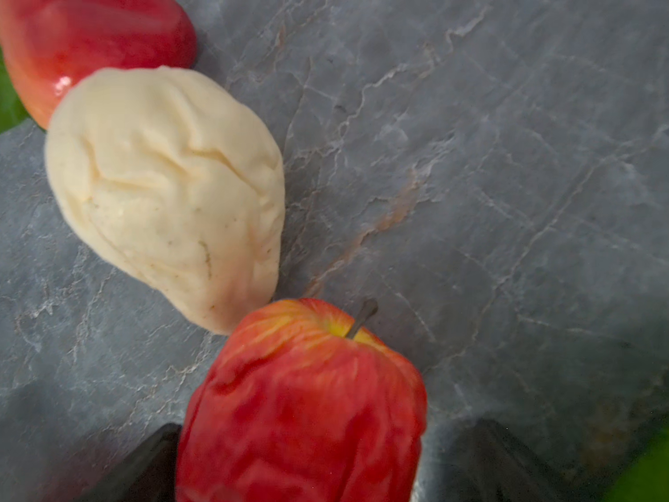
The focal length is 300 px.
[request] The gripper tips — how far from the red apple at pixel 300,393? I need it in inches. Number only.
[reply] 1.4
